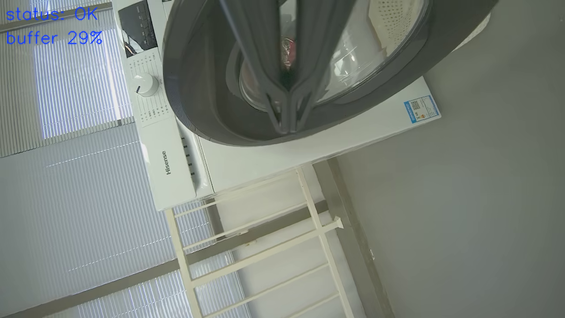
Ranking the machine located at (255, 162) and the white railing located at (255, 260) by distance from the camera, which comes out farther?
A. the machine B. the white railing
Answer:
B. the white railing
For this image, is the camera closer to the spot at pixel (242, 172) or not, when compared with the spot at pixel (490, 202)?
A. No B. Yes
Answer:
B. Yes
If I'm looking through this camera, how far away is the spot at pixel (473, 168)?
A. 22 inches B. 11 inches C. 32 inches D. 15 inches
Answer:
A. 22 inches
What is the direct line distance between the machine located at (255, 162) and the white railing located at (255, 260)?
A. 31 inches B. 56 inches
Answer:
A. 31 inches
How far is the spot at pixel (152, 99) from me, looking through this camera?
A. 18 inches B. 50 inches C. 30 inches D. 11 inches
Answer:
A. 18 inches
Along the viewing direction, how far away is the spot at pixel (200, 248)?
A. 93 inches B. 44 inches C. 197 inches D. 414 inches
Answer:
B. 44 inches
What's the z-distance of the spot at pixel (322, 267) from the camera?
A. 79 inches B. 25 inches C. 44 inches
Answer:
C. 44 inches
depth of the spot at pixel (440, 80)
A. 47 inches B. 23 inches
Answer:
B. 23 inches
